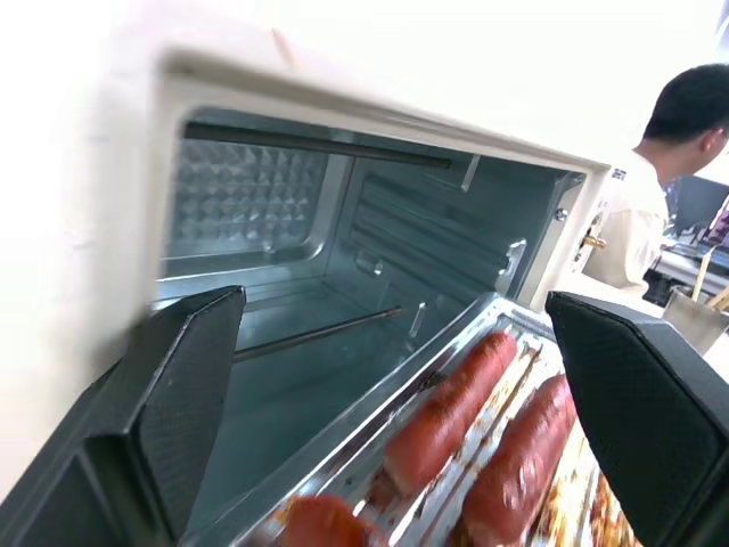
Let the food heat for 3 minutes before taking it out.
**please estimate depth for the spot at pixel (x=578, y=313)**
Around 0.092 m

**Quick one: depth of the spot at pixel (x=79, y=341)?**
Around 0.080 m

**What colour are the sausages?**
Reddish brown

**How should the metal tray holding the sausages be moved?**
Grip it firmly by the rim and keep it level so the sausages don't roll off.

**Which of the spot at pixel (x=381, y=72) or the spot at pixel (x=501, y=373) is the shorter distance from the camera?**
The spot at pixel (x=381, y=72)

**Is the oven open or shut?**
Open

**Under 0.2 m from the camera, the toaster oven near (x=103, y=171)? True or false?**
True

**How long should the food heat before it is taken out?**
3 minutes

